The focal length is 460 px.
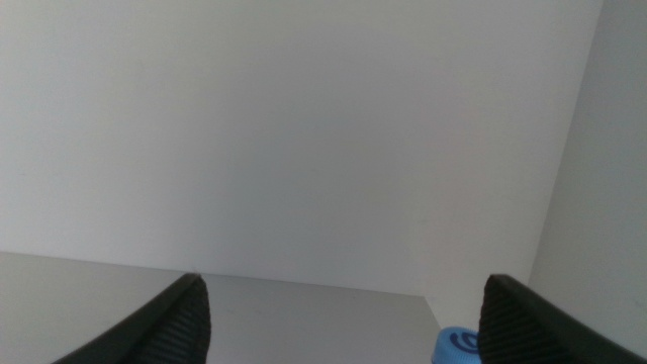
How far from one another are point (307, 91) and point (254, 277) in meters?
0.272

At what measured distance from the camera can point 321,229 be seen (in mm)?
636

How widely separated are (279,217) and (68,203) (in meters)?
0.285

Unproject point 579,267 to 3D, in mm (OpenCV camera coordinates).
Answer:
(319, 108, 573)

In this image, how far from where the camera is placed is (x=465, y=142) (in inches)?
24.15

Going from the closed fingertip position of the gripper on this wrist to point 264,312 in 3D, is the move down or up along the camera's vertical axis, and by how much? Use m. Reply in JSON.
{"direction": "down", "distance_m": 0.131}

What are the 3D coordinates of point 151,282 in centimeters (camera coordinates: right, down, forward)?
(-22.1, 13.1, 58.9)

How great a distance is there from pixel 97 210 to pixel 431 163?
1.501ft

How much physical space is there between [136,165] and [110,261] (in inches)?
5.64

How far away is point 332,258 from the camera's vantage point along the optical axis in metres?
0.646

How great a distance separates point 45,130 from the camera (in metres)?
0.596

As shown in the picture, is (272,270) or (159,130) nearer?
(159,130)

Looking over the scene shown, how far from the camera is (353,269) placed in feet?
2.135

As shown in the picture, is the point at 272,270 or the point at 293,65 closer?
the point at 293,65

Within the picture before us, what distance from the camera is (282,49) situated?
575 mm

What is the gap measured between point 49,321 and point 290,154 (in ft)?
1.075

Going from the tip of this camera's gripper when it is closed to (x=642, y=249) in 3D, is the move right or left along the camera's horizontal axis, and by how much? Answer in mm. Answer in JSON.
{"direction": "right", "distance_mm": 332}

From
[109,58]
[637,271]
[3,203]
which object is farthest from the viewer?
[3,203]

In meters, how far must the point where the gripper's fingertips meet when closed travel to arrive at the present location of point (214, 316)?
0.456

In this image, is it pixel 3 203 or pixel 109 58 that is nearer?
pixel 109 58

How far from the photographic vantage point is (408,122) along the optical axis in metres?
0.604

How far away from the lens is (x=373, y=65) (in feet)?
1.905

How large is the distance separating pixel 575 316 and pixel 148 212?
57.1 cm

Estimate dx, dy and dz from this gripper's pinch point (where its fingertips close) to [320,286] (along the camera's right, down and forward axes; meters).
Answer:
(-0.010, 0.121, 0.539)

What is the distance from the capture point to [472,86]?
588mm

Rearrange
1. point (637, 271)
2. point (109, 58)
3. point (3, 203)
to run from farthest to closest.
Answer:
point (3, 203) > point (109, 58) > point (637, 271)

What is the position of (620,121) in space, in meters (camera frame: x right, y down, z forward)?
(0.344, -0.068, 0.532)
